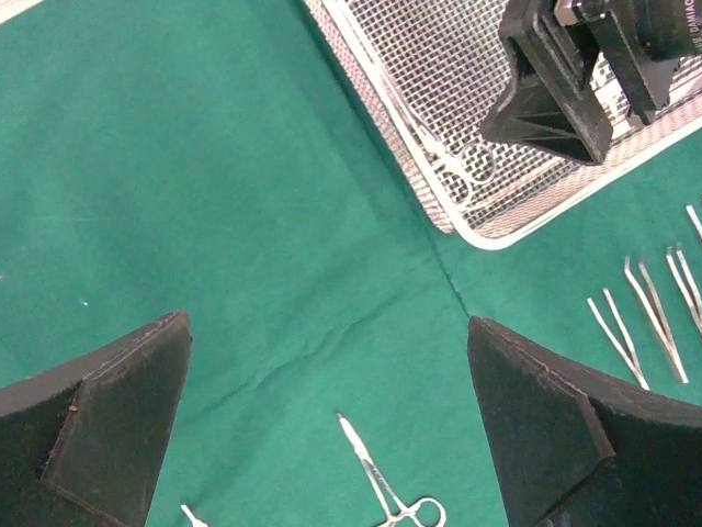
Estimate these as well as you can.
Which is farther out, the surface at (91, 410) or the surface at (590, 74)?
The surface at (590, 74)
what depth is the surface at (598, 352) at
Approx. 38.5 cm
67 cm: is the surface at (313, 174) farther than that from the camera? Answer yes or no.
No
Could you estimate how far the surface at (420, 392) is from the camera?
Approx. 36.8 cm
